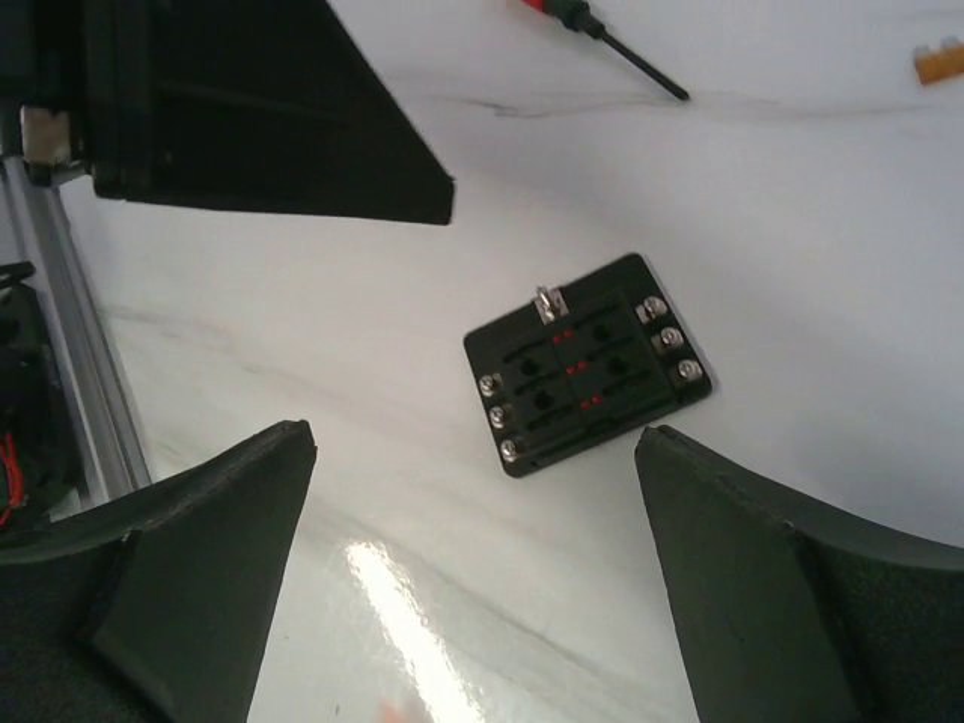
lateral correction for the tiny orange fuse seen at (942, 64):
Right.
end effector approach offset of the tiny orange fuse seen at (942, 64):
0.16 m.
